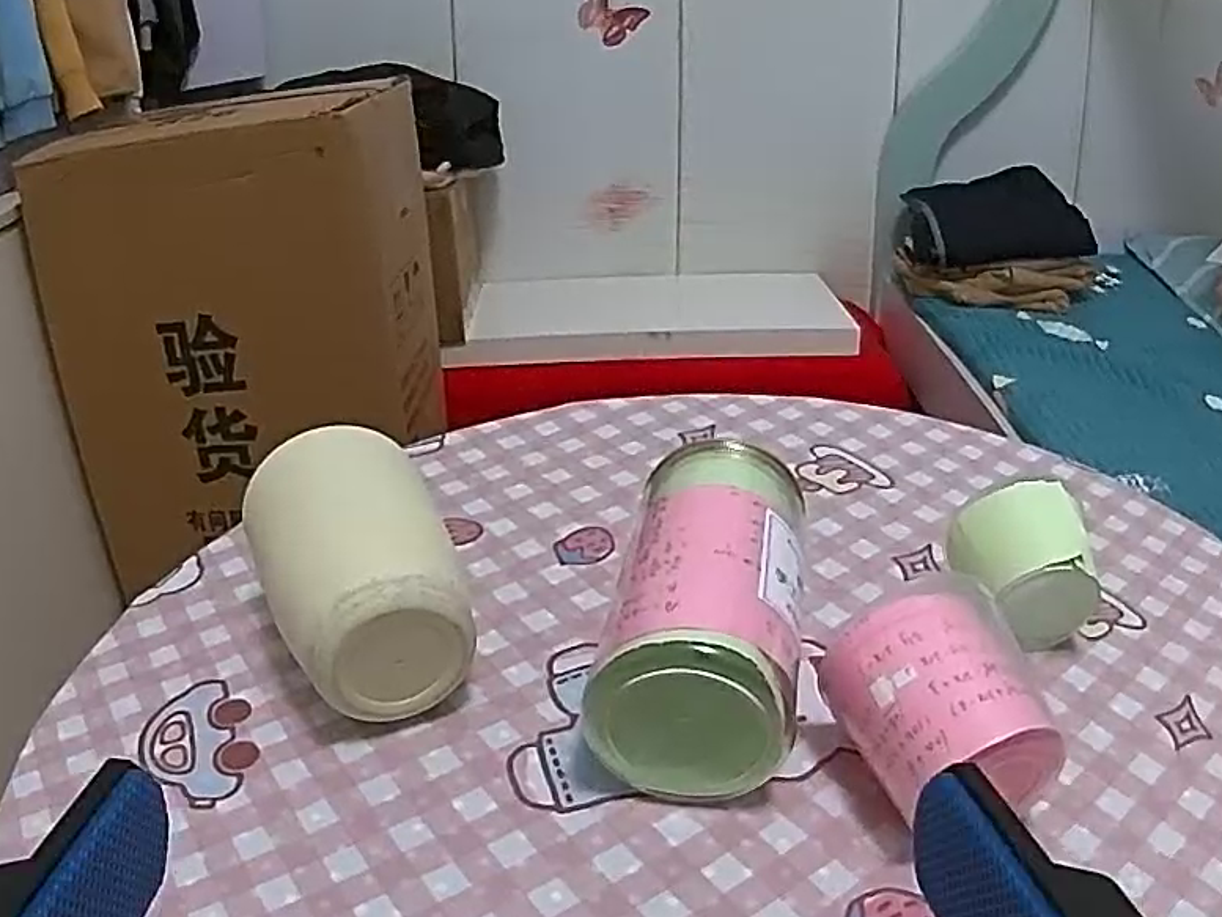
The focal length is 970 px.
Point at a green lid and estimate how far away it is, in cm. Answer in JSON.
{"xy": [683, 713], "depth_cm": 29.0}
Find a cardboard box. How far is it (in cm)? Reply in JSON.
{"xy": [228, 258], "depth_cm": 103.0}
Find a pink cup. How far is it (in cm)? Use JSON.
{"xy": [928, 678], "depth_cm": 27.5}
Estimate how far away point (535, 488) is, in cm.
49.5
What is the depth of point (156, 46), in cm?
134.1
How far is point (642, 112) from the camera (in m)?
1.61
